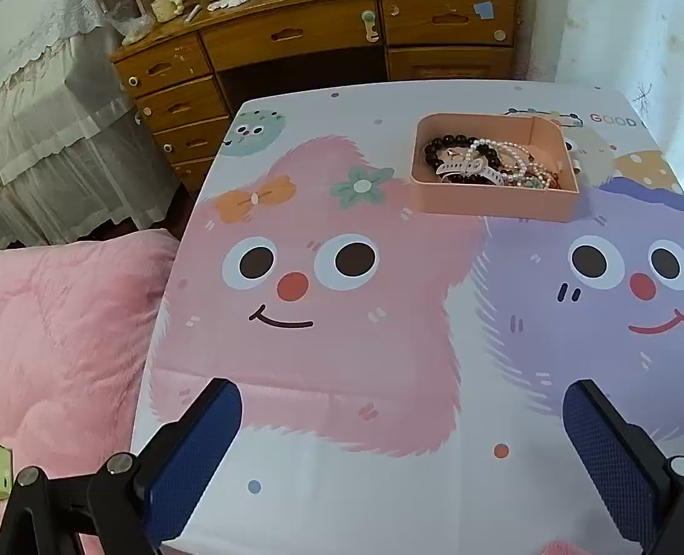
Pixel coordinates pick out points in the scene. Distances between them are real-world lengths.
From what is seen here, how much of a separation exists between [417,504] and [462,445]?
0.062 metres

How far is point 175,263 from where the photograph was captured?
0.453 m

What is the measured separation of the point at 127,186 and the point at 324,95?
100.9cm

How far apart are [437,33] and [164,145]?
0.971m

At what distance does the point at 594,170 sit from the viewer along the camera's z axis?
0.397m

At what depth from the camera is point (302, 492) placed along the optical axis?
0.952 ft

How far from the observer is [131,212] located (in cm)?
133.2

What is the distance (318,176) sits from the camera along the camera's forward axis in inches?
18.75

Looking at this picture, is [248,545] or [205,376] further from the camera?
[205,376]

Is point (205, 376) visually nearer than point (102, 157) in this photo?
Yes

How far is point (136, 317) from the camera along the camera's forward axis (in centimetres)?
62.3

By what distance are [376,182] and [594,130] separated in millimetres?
329

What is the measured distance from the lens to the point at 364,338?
0.351 m

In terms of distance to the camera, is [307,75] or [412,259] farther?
[307,75]

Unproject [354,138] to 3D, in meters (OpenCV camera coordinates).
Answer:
(0.014, -0.189, 0.503)

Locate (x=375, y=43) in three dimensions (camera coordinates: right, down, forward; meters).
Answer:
(0.067, -0.602, 0.857)

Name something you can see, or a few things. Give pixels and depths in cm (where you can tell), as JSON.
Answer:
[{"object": "cluttered wooden desk", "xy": [337, 33], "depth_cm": 84.0}, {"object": "peach tray", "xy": [493, 208], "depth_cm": 37.9}, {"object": "small table", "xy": [400, 512], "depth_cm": 26.5}, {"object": "pink quilt", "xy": [25, 350]}]

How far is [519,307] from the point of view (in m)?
0.332
